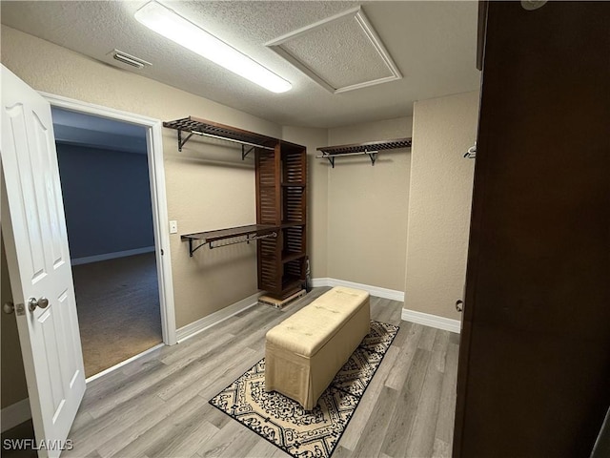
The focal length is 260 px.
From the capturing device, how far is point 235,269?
10.5 feet

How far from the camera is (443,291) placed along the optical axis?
9.23 ft

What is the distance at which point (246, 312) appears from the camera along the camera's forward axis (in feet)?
10.6

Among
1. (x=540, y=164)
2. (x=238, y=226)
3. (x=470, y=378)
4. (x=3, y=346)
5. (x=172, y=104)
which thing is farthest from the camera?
(x=238, y=226)

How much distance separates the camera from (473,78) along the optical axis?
2152 millimetres

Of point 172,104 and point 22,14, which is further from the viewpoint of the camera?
point 172,104

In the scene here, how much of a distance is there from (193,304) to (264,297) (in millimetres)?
1052

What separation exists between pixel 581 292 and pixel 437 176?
227 cm

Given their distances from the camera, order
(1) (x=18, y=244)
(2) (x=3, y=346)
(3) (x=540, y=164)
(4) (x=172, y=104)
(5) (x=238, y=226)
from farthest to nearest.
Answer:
(5) (x=238, y=226) → (4) (x=172, y=104) → (2) (x=3, y=346) → (1) (x=18, y=244) → (3) (x=540, y=164)

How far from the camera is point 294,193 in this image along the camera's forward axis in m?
3.72

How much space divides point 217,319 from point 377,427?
2.00 metres

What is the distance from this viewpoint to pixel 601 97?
0.61m

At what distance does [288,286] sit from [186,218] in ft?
5.49

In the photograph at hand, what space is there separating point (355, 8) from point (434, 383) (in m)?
2.58

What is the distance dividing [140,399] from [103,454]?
0.41 m

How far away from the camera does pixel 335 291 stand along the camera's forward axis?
2.57 meters

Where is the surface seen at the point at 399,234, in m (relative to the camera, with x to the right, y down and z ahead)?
(1.30, 0.07, 3.50)

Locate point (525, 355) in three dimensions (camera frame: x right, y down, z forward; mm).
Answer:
(628, 359, 729)

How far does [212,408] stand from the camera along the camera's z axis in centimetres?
177

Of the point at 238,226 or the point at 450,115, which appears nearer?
the point at 450,115

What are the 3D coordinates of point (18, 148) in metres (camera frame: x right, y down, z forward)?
(-1.46, -0.41, 1.30)

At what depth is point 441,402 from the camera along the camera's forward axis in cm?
183

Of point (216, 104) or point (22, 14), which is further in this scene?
point (216, 104)
